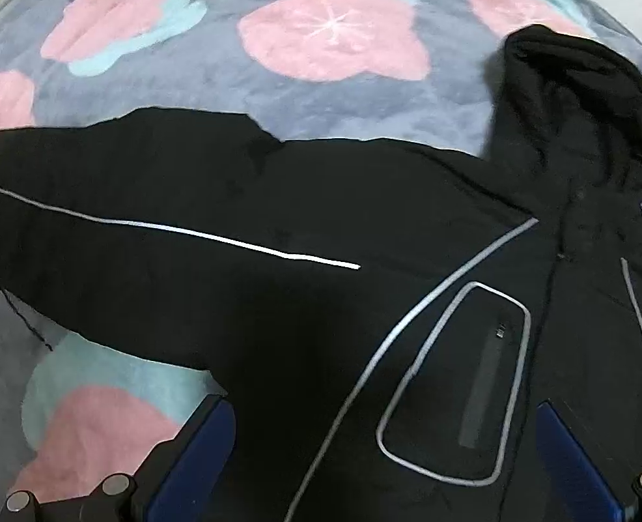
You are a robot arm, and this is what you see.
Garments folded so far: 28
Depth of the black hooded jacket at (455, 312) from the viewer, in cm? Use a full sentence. From the lens, the black hooded jacket at (455, 312) is about 31.9 centimetres away.
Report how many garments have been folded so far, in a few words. 28 garments
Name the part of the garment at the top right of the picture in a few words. A black hood
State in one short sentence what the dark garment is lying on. The dark garment is lying on a grey fabric with a pink and light teal pattern.
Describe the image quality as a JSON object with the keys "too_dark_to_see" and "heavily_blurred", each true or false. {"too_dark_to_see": false, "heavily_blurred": false}
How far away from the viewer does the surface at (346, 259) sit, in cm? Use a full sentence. Seen from the camera, the surface at (346, 259) lies at a depth of 32.2 centimetres.
